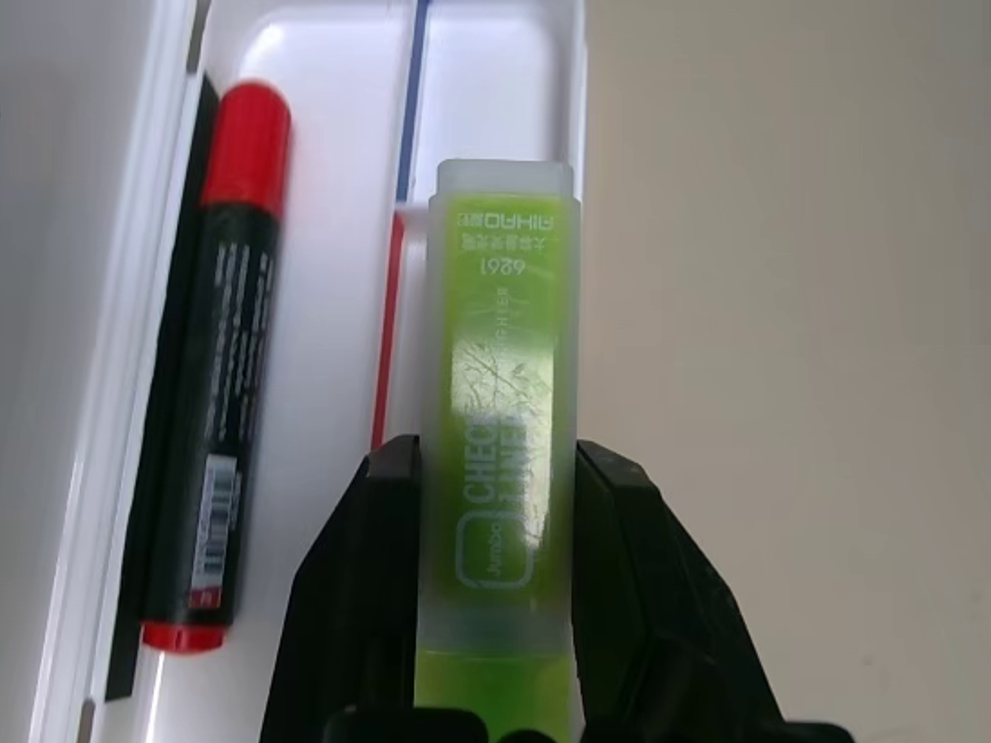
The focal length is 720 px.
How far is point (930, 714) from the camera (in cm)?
12.8
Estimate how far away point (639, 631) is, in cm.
7.8
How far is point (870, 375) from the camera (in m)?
0.142
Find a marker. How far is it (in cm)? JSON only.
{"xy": [196, 559], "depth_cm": 13.7}
